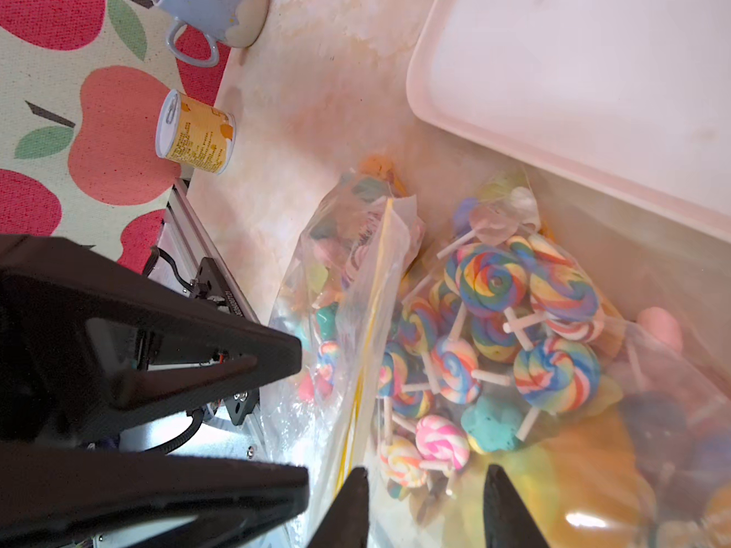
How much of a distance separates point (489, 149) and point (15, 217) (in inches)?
25.33

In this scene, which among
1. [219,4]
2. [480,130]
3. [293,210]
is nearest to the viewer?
[480,130]

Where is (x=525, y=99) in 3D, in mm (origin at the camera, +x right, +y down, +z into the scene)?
(87, -88, 190)

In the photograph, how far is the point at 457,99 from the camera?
22.7 centimetres

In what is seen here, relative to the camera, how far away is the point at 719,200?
0.398ft

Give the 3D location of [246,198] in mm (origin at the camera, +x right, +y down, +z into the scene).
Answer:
(-126, -78, 436)

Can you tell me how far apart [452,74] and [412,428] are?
0.20 m

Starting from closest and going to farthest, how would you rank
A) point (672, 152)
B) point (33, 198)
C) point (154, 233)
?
point (672, 152) < point (33, 198) < point (154, 233)

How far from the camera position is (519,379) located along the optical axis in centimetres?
13.2

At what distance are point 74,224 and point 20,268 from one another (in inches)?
23.73

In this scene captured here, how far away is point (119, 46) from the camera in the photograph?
0.53m

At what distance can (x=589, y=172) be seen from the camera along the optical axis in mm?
159

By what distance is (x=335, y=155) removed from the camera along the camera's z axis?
32.0 cm

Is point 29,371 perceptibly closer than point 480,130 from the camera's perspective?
Yes

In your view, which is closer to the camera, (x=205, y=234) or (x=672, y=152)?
(x=672, y=152)

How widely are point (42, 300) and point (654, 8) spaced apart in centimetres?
24.0

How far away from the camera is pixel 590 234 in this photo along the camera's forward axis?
15.8 cm

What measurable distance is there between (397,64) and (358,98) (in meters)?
0.04

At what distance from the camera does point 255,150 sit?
1.433 feet

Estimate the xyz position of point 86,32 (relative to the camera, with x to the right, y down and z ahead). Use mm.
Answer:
(-331, -272, 509)

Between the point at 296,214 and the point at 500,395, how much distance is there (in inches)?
10.37

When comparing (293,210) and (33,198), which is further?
(33,198)

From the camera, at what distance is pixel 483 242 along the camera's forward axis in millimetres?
159
